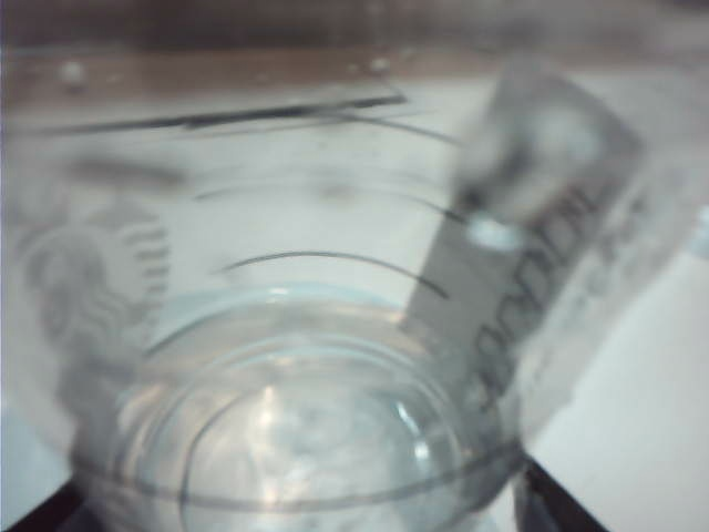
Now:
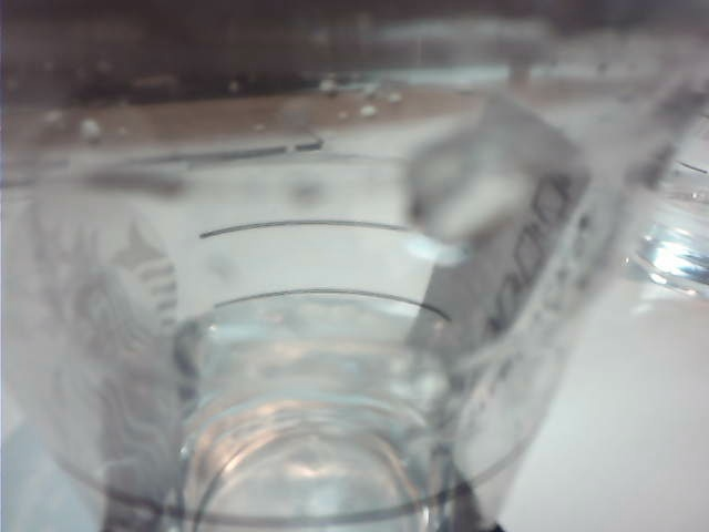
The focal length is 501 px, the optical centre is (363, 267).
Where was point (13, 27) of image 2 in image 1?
out of view
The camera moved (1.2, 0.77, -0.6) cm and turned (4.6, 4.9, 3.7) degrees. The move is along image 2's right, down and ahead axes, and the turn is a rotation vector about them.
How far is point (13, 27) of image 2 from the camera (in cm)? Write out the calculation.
Same point in image 1: out of view, so can't triangulate
Depth by eye ≈ 30.3 cm
